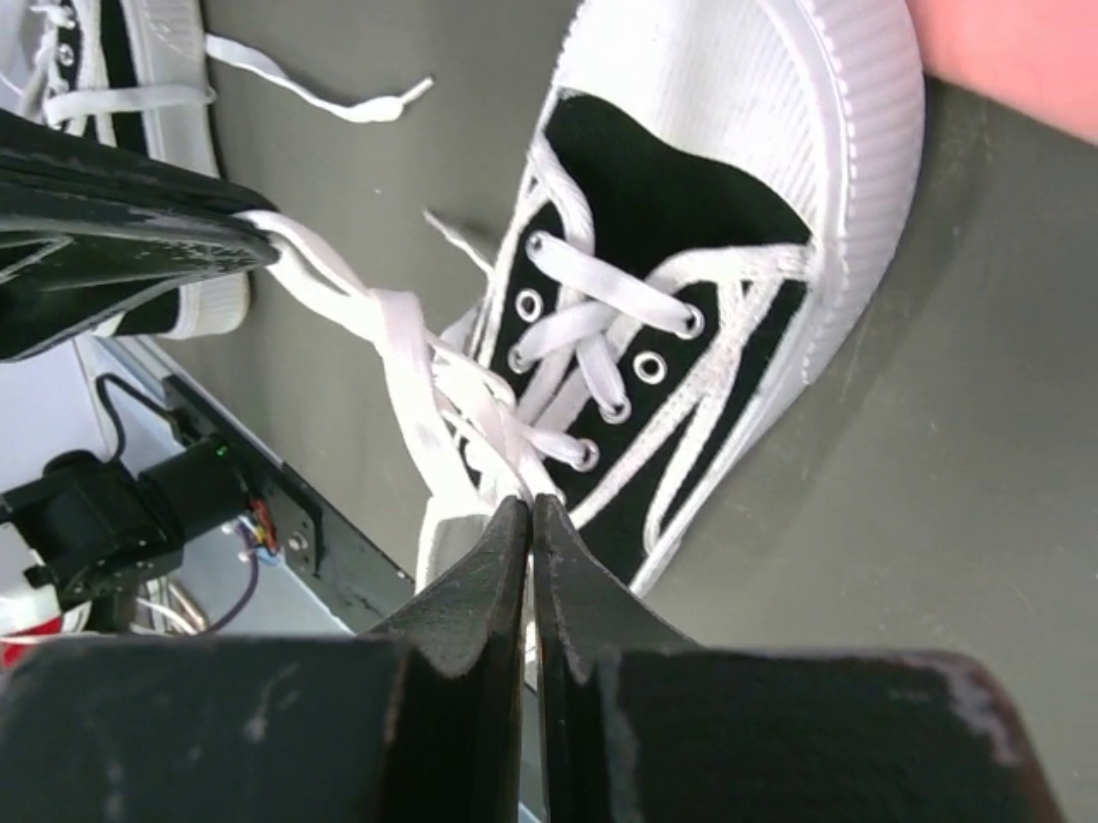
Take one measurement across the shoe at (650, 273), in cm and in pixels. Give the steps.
Real span ≈ 13.6 cm
Edge pixels: (402, 429), (921, 105)
Apparent span = √((921 − 402)² + (429 − 105)²) = 612 px
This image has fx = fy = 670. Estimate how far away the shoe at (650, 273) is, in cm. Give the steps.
Depth = focal length × real span ÷ apparent span = 670 × 13.6 ÷ 612 = 14.9 cm
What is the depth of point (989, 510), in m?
0.184
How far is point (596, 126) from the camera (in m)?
0.166
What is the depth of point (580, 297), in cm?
17.5
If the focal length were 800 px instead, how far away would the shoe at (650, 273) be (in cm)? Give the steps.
Depth = focal length × real span ÷ apparent span = 800 × 13.6 ÷ 612 = 17.8 cm
